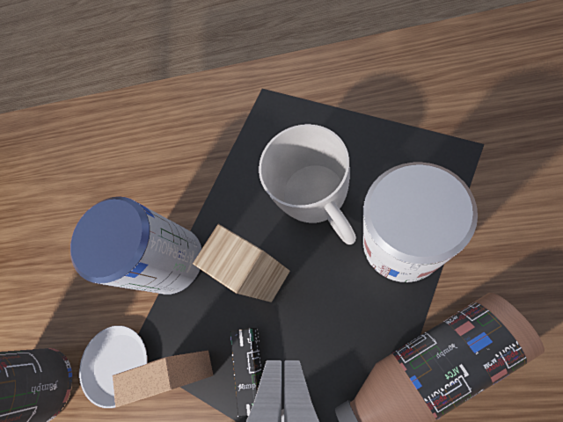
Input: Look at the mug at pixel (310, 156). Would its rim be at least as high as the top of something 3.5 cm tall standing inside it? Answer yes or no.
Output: yes
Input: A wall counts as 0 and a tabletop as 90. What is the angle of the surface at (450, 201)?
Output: 90 degrees
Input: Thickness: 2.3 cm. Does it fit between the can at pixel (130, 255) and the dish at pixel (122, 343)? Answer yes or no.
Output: yes
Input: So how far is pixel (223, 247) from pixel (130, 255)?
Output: 7.6 cm
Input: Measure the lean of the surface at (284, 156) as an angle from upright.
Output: 4 degrees
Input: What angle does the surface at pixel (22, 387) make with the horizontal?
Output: 90 degrees
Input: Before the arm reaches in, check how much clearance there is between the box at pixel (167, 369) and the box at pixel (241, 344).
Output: 3.0 cm
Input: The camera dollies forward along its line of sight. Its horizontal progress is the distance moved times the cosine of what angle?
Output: 68 degrees
